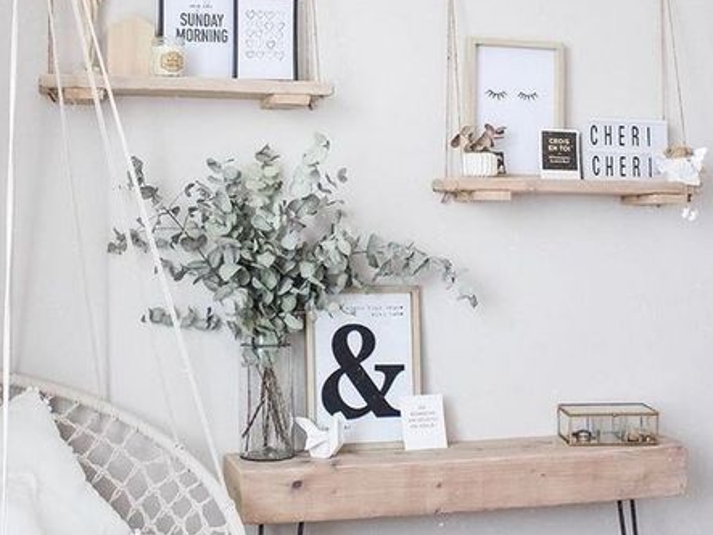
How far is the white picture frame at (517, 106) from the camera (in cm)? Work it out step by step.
Opposite edges: (515, 41), (515, 175)
Physical size ≈ 31.2 cm
Size in the image = 175 − 41 = 134 px
Focal length ≈ 1100 px
Distance = focal length × physical size ÷ size in the image = 1100 × 31.2 ÷ 134 = 256.1 cm
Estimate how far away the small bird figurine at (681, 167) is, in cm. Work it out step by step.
Opposite edges: (656, 167), (704, 167)
Physical size ≈ 11.0 cm
Size in the image = 704 − 656 = 48 px
Distance = focal length × physical size ÷ size in the image = 1100 × 11.0 ÷ 48 = 252.1 cm
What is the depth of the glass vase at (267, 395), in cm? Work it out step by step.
Opposite edges: (268, 345), (267, 461)
Physical size ≈ 24.8 cm
Size in the image = √((268 − 267)² + (461 − 345)²) = 116 px
Distance = focal length × physical size ÷ size in the image = 1100 × 24.8 ÷ 116 = 235.2 cm
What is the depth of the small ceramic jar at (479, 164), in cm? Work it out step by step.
Opposite edges: (461, 164), (501, 164)
Physical size ≈ 8.7 cm
Size in the image = 501 − 461 = 40 px
Distance = focal length × physical size ÷ size in the image = 1100 × 8.7 ÷ 40 = 239.2 cm
